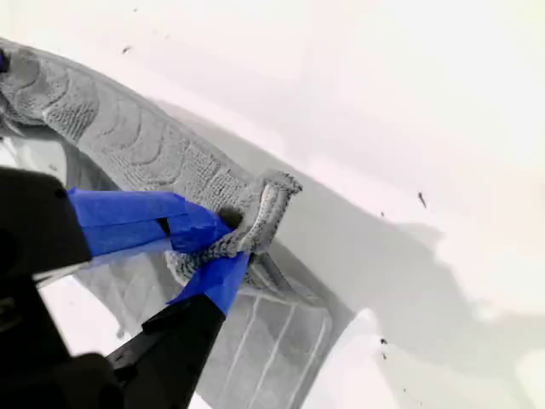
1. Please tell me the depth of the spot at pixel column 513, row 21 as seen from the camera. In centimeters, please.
15.6 centimeters.
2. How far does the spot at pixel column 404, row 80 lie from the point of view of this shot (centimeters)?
18.0 centimeters.
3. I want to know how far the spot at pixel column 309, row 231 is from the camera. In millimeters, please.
214 millimeters.
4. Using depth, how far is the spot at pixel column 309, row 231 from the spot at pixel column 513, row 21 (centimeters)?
13.2 centimeters.
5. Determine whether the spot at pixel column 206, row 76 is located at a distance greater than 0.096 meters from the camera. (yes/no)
Yes.
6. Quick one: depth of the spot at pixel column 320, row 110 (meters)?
0.202 meters.
